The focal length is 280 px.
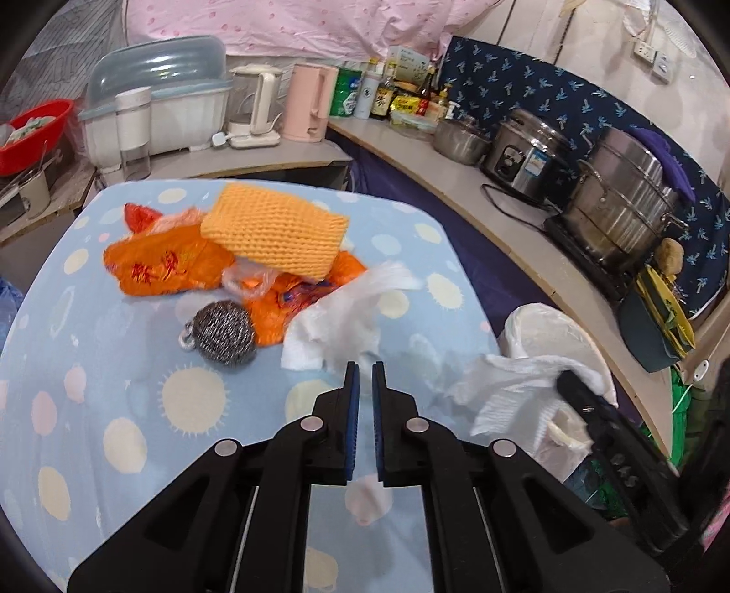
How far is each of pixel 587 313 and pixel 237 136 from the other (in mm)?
910

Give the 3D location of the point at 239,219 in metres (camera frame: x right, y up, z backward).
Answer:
(-0.111, 0.067, -0.224)

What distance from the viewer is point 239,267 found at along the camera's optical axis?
250mm

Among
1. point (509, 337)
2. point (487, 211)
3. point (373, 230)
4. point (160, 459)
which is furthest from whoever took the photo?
point (487, 211)

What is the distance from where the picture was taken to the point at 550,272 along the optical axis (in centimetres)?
47.1

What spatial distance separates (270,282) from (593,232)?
683 mm

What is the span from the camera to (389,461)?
6.5cm

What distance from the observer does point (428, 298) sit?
365 millimetres

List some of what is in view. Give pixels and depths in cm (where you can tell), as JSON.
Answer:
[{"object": "pink kettle", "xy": [310, 110], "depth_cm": 65.3}, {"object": "rice cooker", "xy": [525, 151], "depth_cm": 62.8}, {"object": "steel scourer", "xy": [224, 333], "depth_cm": 20.5}, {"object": "yellow foam net", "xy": [274, 233]}, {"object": "steel pot", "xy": [625, 201]}, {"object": "counter", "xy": [411, 146], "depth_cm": 76.1}]

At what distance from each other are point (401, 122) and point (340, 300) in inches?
35.64

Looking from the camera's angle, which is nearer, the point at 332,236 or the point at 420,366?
the point at 332,236

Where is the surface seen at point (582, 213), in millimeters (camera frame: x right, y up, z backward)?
(519, 199, -505)

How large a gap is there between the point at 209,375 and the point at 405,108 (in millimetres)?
1081

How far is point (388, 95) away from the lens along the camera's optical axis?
33.56 inches

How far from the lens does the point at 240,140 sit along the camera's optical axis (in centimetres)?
58.8

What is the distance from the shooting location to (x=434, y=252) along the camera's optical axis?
1.456ft

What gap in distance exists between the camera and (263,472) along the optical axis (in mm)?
54

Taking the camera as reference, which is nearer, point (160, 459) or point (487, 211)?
point (160, 459)
